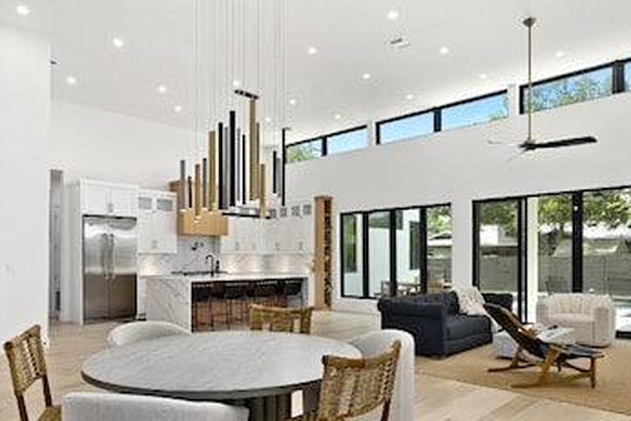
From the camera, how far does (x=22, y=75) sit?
6.50 m

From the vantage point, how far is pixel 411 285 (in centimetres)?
1019

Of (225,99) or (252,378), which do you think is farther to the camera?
(225,99)

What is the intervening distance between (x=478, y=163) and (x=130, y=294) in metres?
6.94

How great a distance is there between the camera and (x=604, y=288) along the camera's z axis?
7.41 meters

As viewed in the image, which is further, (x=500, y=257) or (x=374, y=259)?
(x=374, y=259)

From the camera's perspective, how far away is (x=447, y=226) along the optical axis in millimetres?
9535

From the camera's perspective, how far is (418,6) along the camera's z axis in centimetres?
607

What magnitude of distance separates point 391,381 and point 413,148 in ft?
27.3

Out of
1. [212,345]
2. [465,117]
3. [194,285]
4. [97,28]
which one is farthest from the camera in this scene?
[465,117]

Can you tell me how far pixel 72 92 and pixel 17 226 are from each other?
12.0ft

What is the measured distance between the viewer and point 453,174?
30.9 ft

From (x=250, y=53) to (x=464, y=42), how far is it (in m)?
2.96

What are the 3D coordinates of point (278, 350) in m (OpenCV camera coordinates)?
(-0.21, 0.78, 2.64)

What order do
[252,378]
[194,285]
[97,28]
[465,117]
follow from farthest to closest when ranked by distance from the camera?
1. [465,117]
2. [194,285]
3. [97,28]
4. [252,378]

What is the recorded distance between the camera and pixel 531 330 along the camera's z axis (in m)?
5.50

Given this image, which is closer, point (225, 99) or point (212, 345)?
point (212, 345)

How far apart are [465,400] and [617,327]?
4338mm

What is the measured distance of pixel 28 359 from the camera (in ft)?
7.63

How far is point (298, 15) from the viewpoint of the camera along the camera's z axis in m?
6.20

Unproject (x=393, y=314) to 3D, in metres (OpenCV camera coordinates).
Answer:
(1.02, 1.39, 6.45)

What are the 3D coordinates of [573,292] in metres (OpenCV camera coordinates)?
(3.99, 1.30, 7.64)

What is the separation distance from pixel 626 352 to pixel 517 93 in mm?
4580
